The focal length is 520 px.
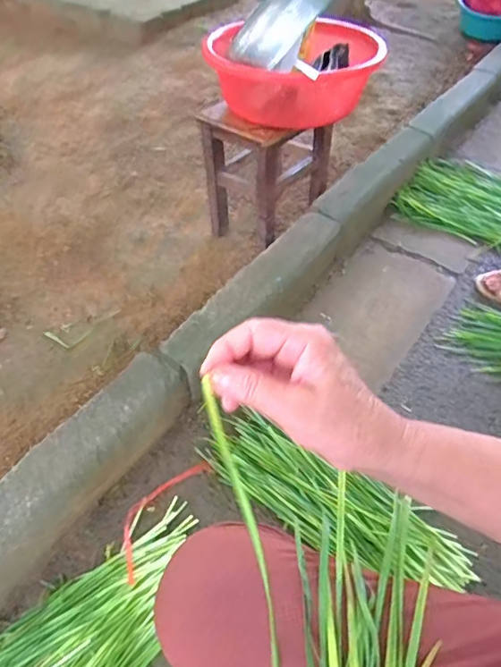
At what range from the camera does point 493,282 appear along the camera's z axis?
1207mm

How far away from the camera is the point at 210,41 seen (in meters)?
1.019

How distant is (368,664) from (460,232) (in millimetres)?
1219

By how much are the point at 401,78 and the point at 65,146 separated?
1317 mm

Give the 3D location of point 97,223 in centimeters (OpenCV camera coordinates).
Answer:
(-39.5, -28.4, 132.8)

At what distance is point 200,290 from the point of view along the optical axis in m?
1.144

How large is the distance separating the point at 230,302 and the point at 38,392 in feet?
1.331

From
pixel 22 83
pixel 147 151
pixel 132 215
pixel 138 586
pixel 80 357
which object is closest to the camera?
pixel 138 586

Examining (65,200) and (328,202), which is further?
(65,200)

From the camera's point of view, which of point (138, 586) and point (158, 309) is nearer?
point (138, 586)

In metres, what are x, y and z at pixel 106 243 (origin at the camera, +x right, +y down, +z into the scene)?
(-0.354, -0.220, 1.265)

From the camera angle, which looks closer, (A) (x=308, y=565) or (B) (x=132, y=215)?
(A) (x=308, y=565)

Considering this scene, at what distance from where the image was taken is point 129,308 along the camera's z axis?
1.135 m

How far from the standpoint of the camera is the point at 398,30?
236.5cm

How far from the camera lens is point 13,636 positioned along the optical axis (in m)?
0.724

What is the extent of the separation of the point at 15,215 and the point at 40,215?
0.236 ft

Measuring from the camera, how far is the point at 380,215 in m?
1.373

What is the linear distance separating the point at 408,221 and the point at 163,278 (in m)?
0.681

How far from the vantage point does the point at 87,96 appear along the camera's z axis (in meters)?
1.836

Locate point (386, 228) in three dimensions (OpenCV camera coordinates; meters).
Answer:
(0.361, -0.278, 1.365)

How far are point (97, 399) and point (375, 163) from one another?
3.200 feet

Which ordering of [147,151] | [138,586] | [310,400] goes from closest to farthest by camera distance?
[310,400] → [138,586] → [147,151]

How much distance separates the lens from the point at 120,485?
2.943 feet
